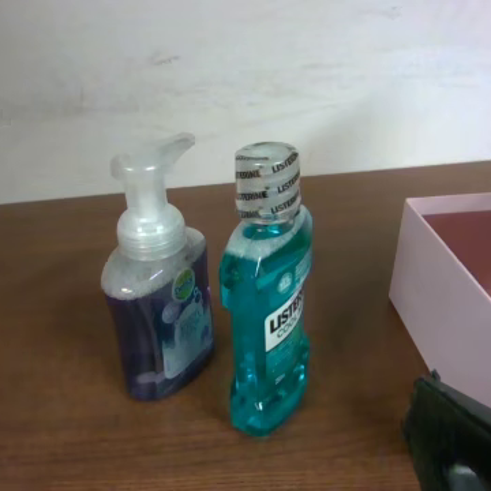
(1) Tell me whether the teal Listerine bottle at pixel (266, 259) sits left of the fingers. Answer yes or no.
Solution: No.
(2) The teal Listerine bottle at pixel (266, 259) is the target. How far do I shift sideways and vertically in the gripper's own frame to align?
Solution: 34 millimeters to the right; 26 millimeters down.
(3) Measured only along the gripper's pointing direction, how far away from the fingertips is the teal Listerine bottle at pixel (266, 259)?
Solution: About 116 millimeters.
